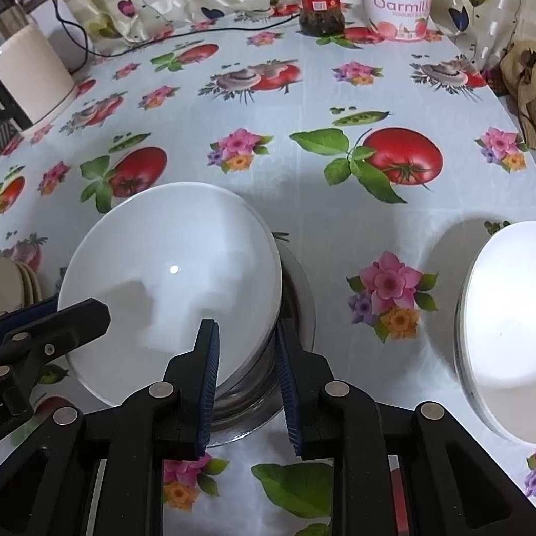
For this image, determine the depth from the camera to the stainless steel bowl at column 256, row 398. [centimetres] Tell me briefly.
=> Its depth is about 13 cm.
